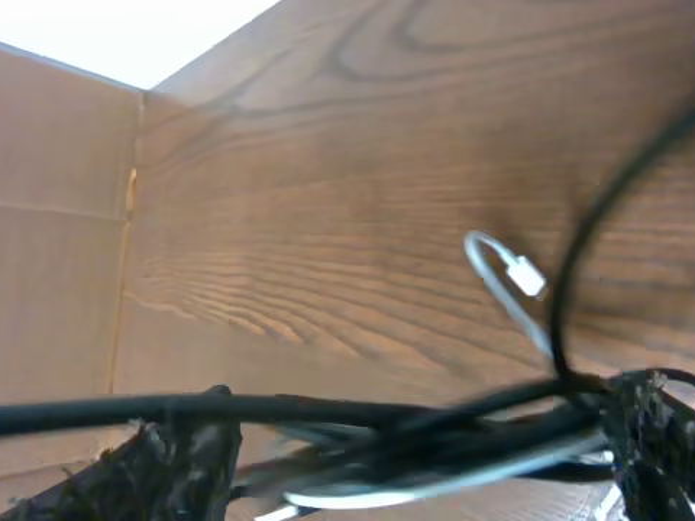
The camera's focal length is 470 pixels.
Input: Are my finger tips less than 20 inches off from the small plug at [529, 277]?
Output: Yes.
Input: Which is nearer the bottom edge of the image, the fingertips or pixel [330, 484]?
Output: Pixel [330, 484].
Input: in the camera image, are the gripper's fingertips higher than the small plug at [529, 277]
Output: No.
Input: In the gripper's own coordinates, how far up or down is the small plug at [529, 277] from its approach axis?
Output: Down 1.9 inches.
